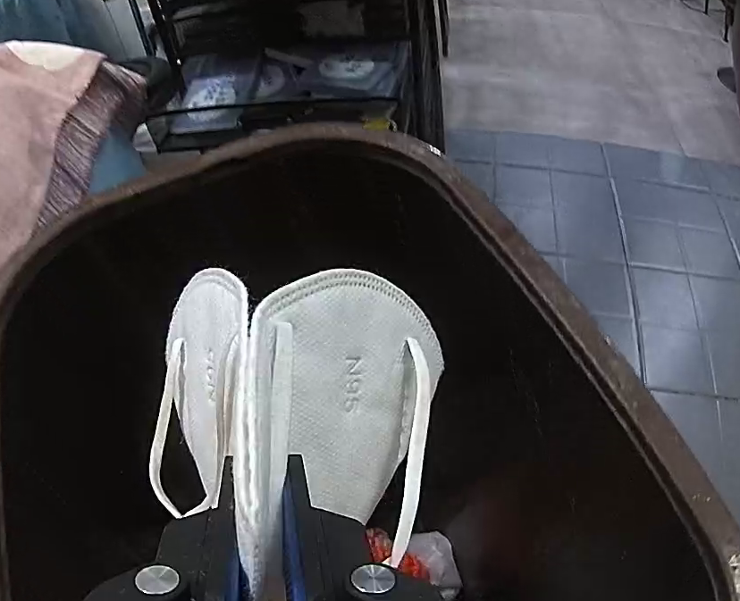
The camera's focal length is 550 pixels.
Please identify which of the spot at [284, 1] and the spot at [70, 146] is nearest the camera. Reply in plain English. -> Going with the spot at [70, 146].
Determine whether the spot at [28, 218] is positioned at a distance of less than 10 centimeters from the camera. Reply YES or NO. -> NO.
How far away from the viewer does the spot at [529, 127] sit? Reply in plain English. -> About 166.3 centimeters.
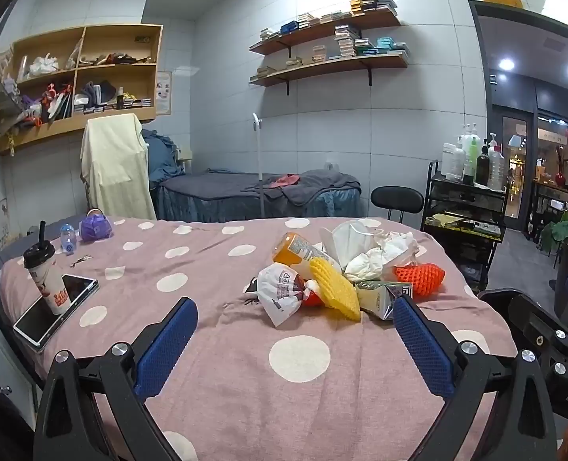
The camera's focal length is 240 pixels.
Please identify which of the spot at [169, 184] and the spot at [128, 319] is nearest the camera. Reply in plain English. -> Going with the spot at [128, 319].
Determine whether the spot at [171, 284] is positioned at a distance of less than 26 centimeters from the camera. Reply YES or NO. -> NO.
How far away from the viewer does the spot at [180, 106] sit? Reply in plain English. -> About 264.1 centimeters.
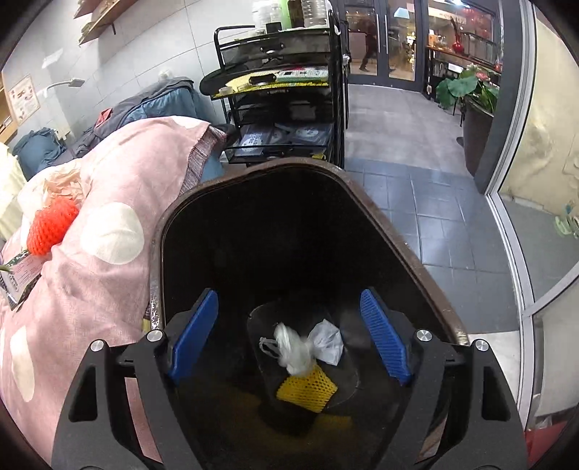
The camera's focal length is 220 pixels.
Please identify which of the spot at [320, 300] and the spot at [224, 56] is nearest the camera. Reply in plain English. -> Going with the spot at [320, 300].
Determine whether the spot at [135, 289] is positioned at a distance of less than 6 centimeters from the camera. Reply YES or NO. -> NO.
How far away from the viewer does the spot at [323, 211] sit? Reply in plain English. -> About 27.4 centimeters.
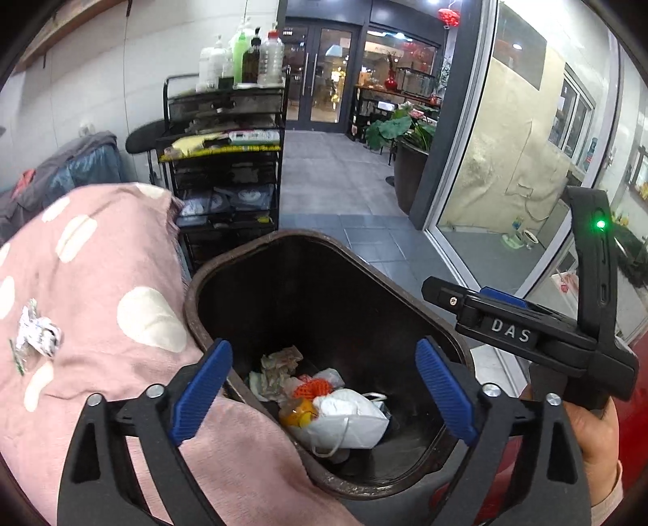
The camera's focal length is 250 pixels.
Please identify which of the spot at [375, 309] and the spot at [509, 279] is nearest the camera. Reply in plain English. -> Going with the spot at [375, 309].
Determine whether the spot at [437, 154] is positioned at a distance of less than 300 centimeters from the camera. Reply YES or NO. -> YES.
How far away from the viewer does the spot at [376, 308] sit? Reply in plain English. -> About 31.9 centimeters.
